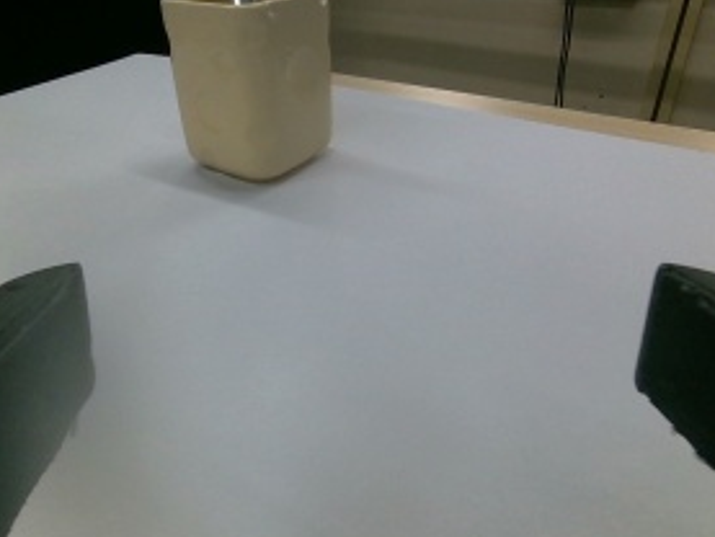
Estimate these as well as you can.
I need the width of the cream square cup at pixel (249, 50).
It measures about 3.8in.
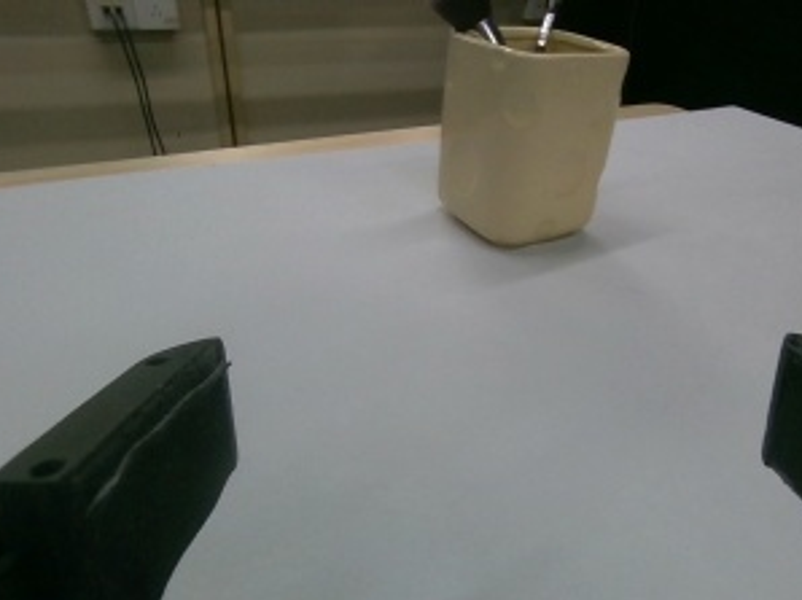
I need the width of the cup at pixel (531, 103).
It measures about 3.9in.
